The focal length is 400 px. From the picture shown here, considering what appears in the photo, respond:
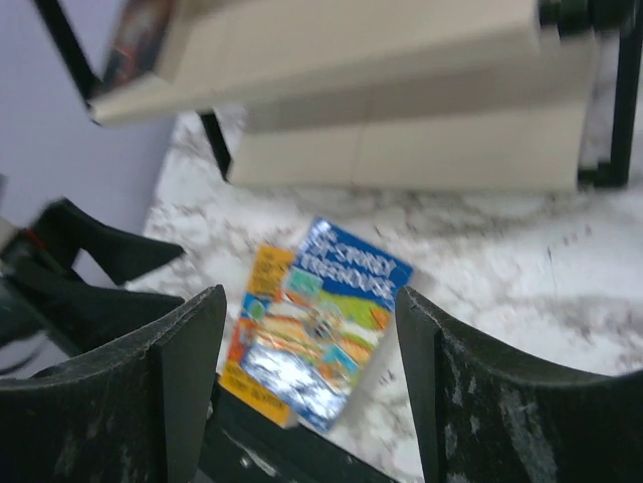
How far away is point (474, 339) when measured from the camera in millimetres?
92

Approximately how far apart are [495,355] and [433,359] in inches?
0.75

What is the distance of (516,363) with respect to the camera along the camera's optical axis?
0.08 m

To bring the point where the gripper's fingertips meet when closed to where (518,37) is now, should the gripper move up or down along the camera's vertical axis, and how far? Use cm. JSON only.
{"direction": "up", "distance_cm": 11.4}

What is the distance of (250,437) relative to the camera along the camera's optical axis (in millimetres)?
504

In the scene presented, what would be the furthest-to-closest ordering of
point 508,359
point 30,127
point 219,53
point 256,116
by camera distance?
point 30,127 → point 256,116 → point 219,53 → point 508,359

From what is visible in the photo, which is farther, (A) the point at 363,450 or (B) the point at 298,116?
(B) the point at 298,116

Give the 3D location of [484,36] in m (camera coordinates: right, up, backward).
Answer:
(0.075, 0.098, -0.183)

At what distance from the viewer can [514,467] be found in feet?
0.20

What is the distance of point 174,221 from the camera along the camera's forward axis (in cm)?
72.4

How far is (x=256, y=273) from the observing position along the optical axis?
1.755ft

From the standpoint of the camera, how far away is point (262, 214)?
0.59m

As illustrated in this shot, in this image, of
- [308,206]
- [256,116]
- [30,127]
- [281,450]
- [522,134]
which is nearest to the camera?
[522,134]

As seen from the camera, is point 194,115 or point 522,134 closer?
point 522,134

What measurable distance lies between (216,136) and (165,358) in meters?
0.56

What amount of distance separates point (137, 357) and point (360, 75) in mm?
209

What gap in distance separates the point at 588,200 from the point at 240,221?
0.45 meters

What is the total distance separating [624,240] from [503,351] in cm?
31.7

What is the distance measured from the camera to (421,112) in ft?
1.42

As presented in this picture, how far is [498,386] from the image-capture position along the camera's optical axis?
0.06 m

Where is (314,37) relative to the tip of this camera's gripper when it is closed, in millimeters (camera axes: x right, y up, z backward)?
(0, 152, -103)

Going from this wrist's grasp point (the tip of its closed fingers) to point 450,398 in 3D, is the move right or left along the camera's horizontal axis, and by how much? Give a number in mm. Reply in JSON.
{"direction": "right", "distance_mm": 33}

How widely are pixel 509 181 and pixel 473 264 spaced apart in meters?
0.09

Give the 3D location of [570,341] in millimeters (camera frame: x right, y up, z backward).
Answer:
(207, -82, -328)

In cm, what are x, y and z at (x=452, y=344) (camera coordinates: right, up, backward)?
(2.9, -2.3, -8.9)

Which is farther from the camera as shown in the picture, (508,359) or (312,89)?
(312,89)

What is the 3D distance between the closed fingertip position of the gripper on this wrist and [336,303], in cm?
28.0
